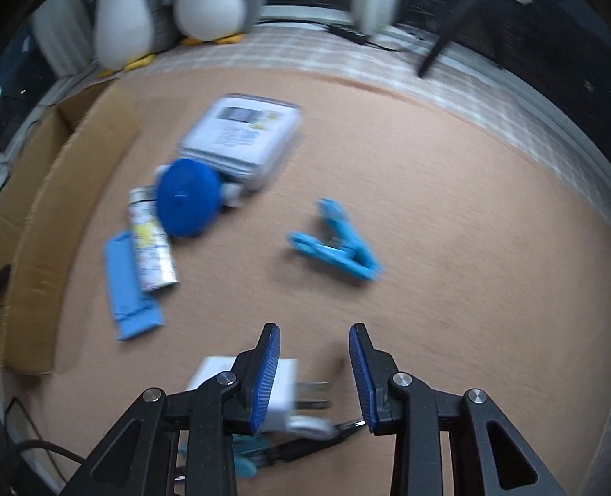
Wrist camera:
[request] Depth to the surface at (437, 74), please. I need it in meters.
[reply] 0.231
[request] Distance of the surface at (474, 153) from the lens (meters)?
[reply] 0.180
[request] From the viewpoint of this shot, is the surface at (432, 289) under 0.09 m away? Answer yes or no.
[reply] No.
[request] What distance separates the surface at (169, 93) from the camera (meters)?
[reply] 0.215
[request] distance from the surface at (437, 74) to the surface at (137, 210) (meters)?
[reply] 0.350
